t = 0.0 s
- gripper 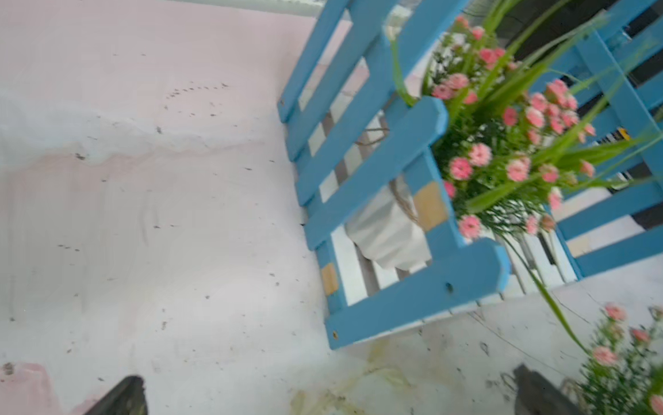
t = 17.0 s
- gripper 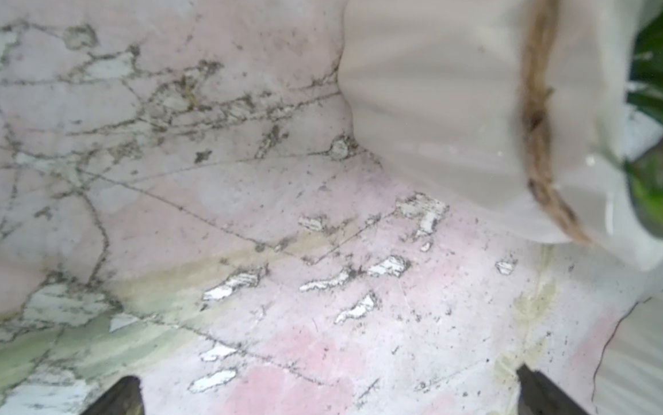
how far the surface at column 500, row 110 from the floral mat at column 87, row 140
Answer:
The Euclidean distance from the surface at column 500, row 110 to the floral mat at column 87, row 140 measures 10cm.
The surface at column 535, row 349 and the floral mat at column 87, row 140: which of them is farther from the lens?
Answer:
Of the pair the surface at column 535, row 349 and the floral mat at column 87, row 140, the one farther out is the surface at column 535, row 349.
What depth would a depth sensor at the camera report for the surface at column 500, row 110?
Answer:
In this image, the depth of the surface at column 500, row 110 is roughly 7cm.
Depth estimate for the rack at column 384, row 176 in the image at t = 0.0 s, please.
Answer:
In camera coordinates, the rack at column 384, row 176 in the image at t = 0.0 s has a depth of 22cm.
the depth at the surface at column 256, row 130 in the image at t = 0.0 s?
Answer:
In camera coordinates, the surface at column 256, row 130 in the image at t = 0.0 s has a depth of 34cm.
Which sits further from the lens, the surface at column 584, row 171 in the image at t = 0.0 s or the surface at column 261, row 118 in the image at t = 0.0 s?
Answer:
When the surface at column 261, row 118 in the image at t = 0.0 s and the surface at column 584, row 171 in the image at t = 0.0 s are compared by camera distance, the farther is the surface at column 261, row 118 in the image at t = 0.0 s.
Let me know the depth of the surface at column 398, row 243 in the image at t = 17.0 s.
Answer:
The depth of the surface at column 398, row 243 in the image at t = 17.0 s is 15cm.
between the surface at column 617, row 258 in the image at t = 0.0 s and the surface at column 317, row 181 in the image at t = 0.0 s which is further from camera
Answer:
Comparing the surface at column 317, row 181 in the image at t = 0.0 s and the surface at column 617, row 258 in the image at t = 0.0 s, the more distant object is the surface at column 617, row 258 in the image at t = 0.0 s.
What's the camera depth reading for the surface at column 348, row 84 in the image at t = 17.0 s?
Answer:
The camera is separated from the surface at column 348, row 84 in the image at t = 17.0 s by 12cm.
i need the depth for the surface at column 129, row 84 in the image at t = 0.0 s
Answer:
Relative to the camera, the surface at column 129, row 84 in the image at t = 0.0 s sits at a depth of 31cm.
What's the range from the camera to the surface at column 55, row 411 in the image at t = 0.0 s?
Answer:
The camera is separated from the surface at column 55, row 411 in the image at t = 0.0 s by 22cm.
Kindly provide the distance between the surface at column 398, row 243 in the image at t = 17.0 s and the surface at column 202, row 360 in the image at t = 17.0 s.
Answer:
The vector from the surface at column 398, row 243 in the image at t = 17.0 s to the surface at column 202, row 360 in the image at t = 17.0 s has a length of 8cm.
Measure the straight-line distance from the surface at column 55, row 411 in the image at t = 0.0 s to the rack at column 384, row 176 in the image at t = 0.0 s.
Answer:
The direct distance between the surface at column 55, row 411 in the image at t = 0.0 s and the rack at column 384, row 176 in the image at t = 0.0 s works out to 22cm.
